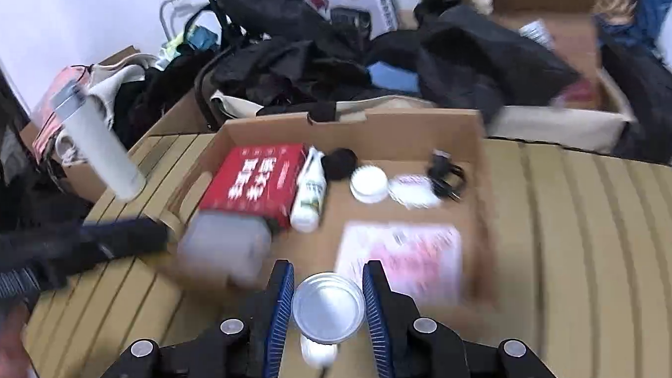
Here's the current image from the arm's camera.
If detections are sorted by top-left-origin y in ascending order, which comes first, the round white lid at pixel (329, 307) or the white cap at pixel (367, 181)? The white cap
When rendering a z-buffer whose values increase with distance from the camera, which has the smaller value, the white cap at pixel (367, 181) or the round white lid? The round white lid
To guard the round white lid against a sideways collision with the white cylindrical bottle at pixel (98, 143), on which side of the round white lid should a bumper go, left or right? Left
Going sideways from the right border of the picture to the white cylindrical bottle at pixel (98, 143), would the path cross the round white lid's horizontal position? Yes
